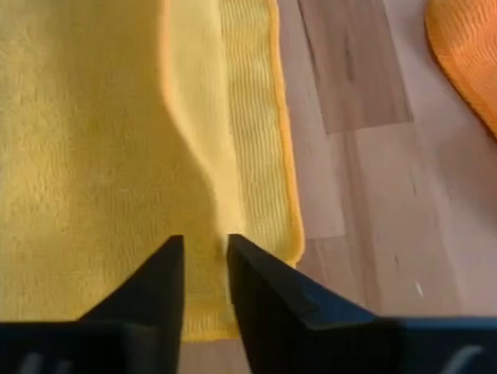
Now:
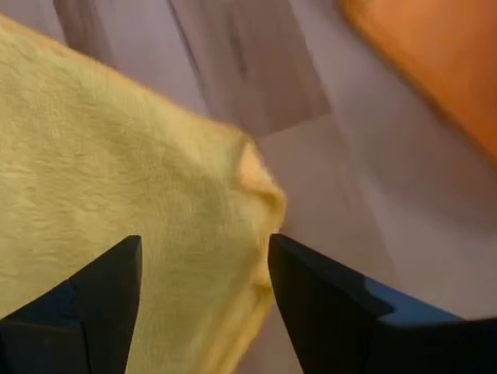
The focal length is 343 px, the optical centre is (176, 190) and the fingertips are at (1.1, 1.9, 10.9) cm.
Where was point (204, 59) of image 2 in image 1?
[322, 63]
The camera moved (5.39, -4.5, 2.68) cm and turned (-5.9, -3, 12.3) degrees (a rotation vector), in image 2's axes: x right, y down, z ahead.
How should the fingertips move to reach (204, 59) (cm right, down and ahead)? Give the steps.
Same point in image 1: (322, 63)
Lens distortion: small
Corrected for the turn = (322, 63) rotated by (5.9, 3, -12.3) degrees = (315, -15)
Parallax in x = 315 − 204 = 111 px
Pixels from centre = 315 − 176 = 139 px
Depth = (focal length × move right − pixels from centre × move ahead) / parallax = (343 × 5.39 − 139 × 2.68) / 111 = (1848.77 − 372.52) / 111 = 1476.25 / 111 = 13.3 cm
Right of the camera = (x − centre x) × depth / focal length = (204 − 176) × 13.3 / 343 = 1.1 cm
Down from the camera = (y − centre y) × depth / focal length = (59 − 190) × 13.3 / 343 = -5.1 cm
From the fingertips = (right, down, depth) − fingertips = (1.1, -5.1, 13.3) − (1.1, 1.9, 10.9) = (0.0, -7.0, 2.4) cm
Between the fingers? no
